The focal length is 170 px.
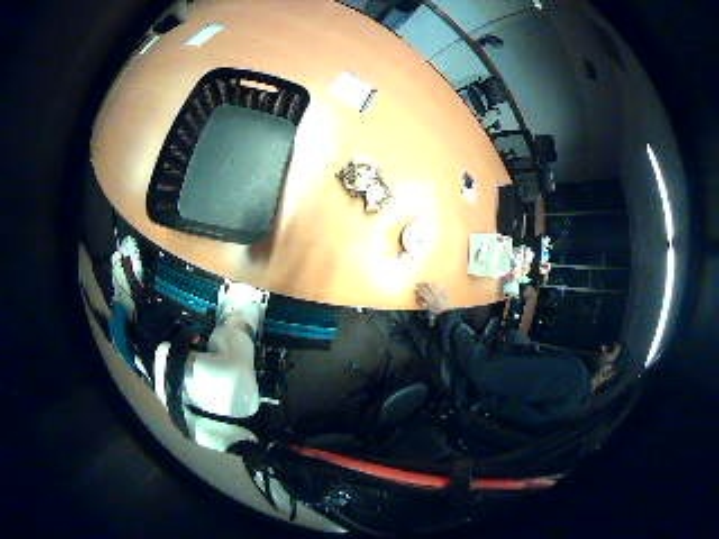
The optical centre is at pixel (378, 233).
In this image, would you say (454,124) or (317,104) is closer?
(317,104)

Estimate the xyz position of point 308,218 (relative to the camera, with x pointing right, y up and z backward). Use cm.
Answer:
(-19.1, 3.1, -43.4)

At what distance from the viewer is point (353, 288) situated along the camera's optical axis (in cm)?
50.5

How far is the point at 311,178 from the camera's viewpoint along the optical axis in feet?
1.425

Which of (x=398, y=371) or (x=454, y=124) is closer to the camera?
(x=454, y=124)

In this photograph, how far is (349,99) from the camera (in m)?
0.489

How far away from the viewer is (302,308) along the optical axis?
1.478 ft

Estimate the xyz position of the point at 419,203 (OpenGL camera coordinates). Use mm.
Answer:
(158, 109, -658)

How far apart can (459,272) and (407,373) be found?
5.659 feet

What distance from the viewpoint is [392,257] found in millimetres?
586

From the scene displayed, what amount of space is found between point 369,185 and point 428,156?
389mm

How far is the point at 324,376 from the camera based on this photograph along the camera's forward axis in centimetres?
112.3

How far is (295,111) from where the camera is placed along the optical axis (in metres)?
0.354

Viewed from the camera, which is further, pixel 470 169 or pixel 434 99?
pixel 470 169

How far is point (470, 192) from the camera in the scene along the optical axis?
0.901 m

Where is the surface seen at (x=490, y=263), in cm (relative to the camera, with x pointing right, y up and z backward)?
(62.0, -18.6, -82.0)

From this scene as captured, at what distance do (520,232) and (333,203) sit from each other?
160.0 centimetres

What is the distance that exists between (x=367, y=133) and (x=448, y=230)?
1.811 ft

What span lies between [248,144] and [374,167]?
13.70 inches

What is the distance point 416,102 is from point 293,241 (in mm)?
801

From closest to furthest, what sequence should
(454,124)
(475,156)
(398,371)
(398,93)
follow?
(398,93) < (454,124) < (475,156) < (398,371)

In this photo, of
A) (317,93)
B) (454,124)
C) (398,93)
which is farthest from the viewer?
(454,124)

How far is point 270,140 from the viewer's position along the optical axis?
1.192ft
